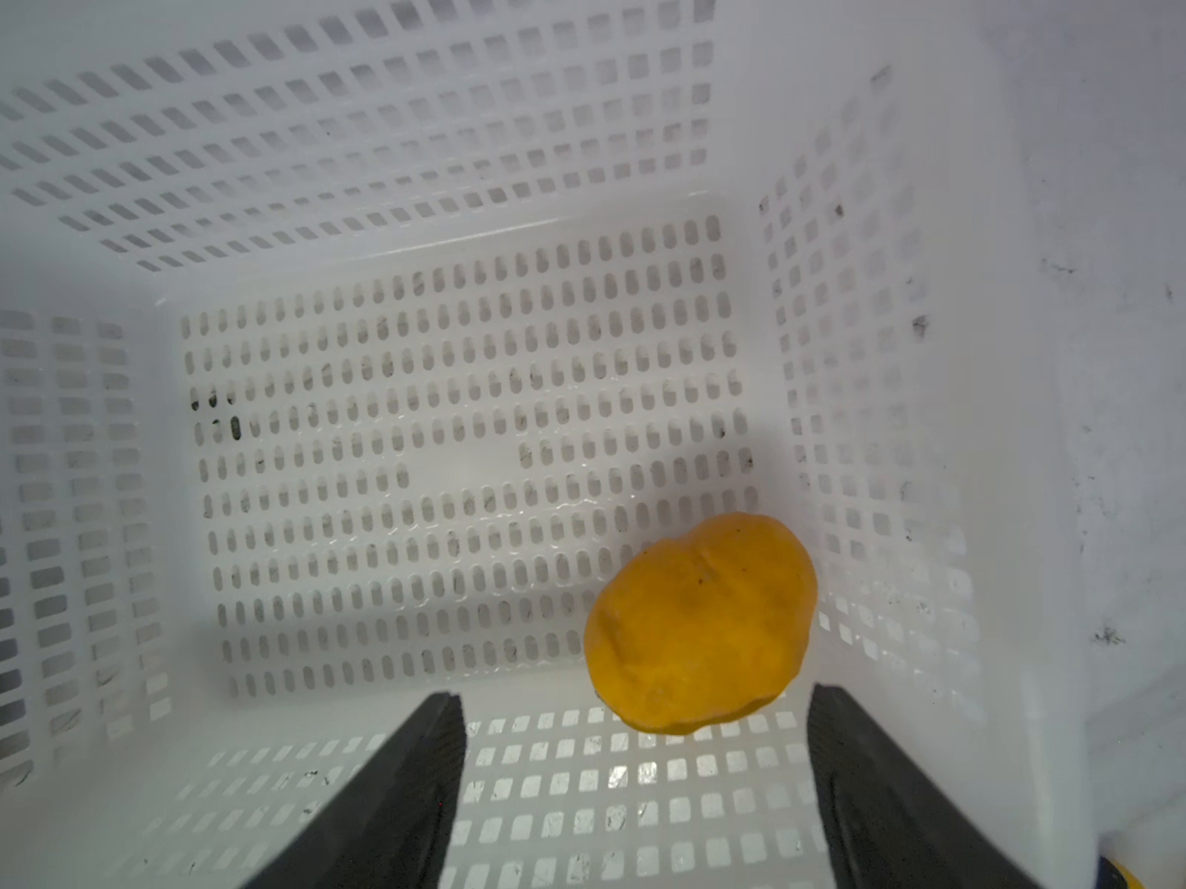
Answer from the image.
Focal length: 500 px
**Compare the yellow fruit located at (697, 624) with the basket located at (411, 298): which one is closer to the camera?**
The yellow fruit, by the look of it.

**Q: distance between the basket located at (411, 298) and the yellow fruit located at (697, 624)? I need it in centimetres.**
About 18.0 cm apart.

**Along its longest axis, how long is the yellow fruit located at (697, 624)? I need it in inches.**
It comes to about 3.3 in.

